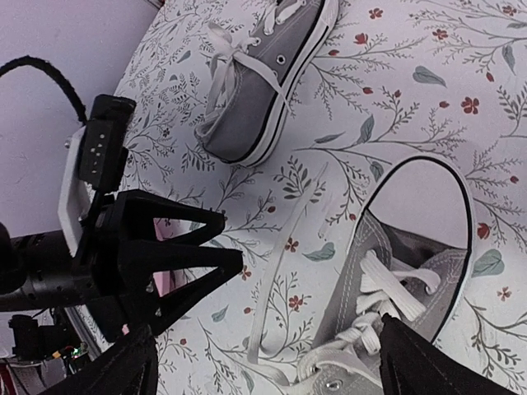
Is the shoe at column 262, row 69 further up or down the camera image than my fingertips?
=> Up.
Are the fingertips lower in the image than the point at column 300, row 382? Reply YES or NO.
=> NO.
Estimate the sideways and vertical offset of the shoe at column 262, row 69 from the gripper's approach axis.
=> Left 0.1 in, up 3.5 in.
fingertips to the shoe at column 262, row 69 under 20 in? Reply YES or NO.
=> YES.
